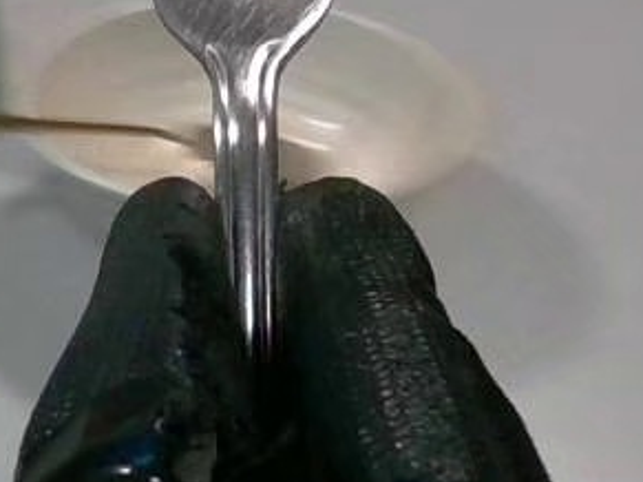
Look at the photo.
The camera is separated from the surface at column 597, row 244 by 0.369 m.
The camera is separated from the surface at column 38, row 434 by 0.067 m.
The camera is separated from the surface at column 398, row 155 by 0.346 m.
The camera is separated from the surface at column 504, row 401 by 0.069 m.
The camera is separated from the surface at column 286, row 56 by 0.112 m.
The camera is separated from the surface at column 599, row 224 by 0.379 m.
